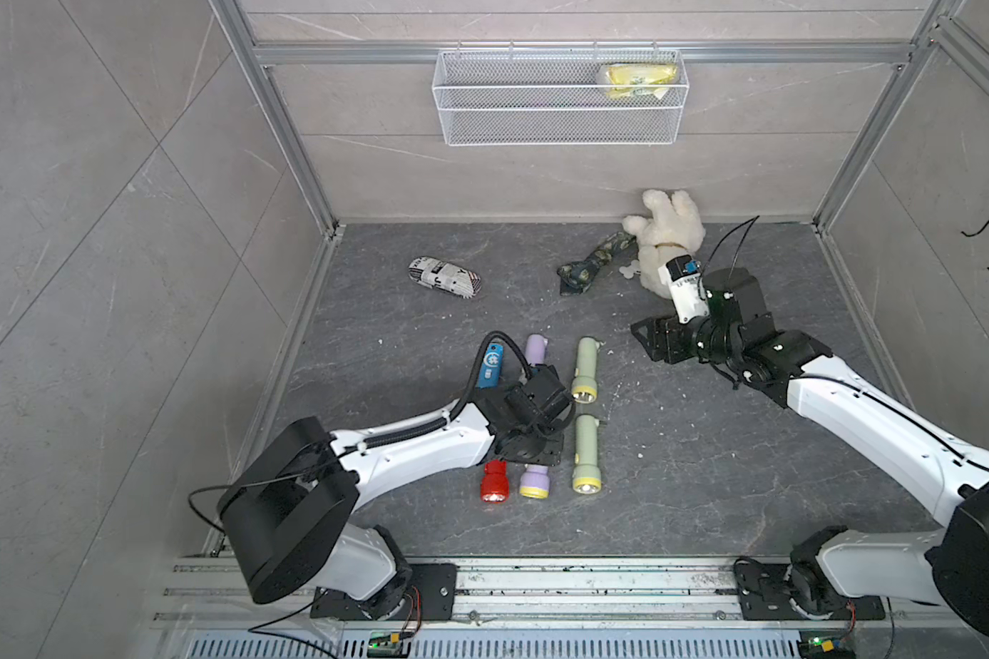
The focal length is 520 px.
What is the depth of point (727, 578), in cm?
76.8
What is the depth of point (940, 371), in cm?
93.4
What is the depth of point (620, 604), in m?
0.744
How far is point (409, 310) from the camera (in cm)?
107.8
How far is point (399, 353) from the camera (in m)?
1.014
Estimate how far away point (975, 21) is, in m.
0.838
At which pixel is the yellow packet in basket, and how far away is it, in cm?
(629, 79), 86.3 cm
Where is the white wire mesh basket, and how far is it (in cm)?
(596, 98), 91.3 cm
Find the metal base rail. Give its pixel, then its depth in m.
(512, 612), 0.744 m
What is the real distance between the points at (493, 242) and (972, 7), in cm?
96.3
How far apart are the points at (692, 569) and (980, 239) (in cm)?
69.1
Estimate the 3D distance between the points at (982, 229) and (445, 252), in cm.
98.9
